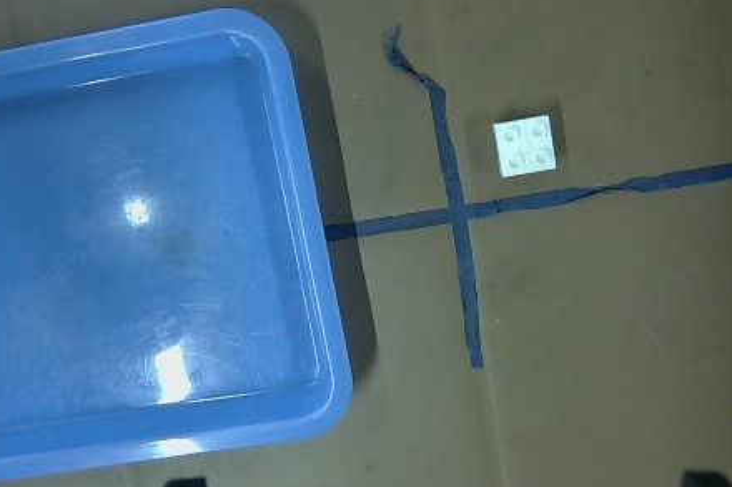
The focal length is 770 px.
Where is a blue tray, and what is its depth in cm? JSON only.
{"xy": [89, 271], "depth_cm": 50.3}
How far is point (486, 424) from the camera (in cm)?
50.5
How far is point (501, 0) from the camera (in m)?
0.458
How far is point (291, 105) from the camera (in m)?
0.445
